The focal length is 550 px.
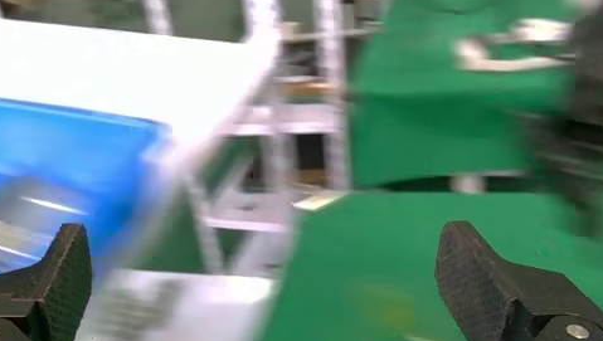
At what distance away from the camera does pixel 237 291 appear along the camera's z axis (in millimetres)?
896

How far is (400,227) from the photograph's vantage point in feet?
2.842

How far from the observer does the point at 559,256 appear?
0.778 m

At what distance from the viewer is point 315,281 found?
76.3 cm

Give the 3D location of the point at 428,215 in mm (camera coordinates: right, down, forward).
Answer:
(194, 72, 890)

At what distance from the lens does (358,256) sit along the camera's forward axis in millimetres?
808

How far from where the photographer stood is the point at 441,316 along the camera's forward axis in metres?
0.686

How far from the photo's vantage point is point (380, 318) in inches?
27.11

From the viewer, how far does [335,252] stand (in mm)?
821

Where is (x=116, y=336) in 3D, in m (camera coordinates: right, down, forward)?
(-0.288, 0.259, 0.809)

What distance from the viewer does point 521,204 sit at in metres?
0.899
